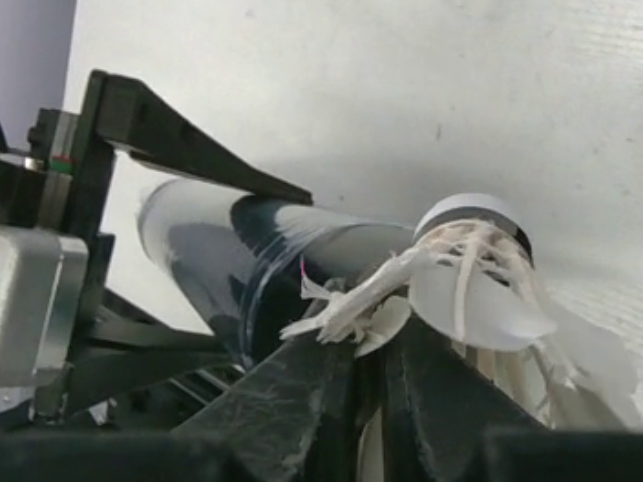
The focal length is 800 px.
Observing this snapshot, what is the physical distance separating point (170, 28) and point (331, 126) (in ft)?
0.605

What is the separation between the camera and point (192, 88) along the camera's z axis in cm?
58.7

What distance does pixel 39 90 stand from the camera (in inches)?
28.55

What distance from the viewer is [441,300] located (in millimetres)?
128

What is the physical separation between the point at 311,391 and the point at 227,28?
1.639 feet

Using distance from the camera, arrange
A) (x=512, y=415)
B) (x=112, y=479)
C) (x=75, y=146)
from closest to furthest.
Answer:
(x=112, y=479) → (x=512, y=415) → (x=75, y=146)

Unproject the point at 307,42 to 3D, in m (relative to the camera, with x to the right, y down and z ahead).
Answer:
(-0.008, -0.127, 0.504)

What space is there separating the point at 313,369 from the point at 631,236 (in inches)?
11.94

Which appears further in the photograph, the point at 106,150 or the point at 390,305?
the point at 106,150

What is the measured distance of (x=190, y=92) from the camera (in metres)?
0.589

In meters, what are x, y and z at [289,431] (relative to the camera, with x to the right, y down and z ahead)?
(-0.003, 0.019, 0.080)

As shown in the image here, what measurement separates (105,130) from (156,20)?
375 millimetres

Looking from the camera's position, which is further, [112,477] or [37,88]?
[37,88]

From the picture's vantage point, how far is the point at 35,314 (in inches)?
8.45

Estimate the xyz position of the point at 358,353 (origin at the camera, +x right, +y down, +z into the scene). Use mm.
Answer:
(6, 16, 113)

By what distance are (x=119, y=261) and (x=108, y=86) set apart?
0.413 meters

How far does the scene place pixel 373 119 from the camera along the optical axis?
0.471 m

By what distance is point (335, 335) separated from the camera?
0.114 meters

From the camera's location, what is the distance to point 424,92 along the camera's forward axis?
44.4 centimetres

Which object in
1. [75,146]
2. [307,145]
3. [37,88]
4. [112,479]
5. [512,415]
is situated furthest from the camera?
[37,88]

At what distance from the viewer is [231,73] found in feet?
1.825

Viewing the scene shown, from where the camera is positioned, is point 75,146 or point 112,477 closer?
point 112,477

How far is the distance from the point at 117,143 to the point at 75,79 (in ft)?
1.516
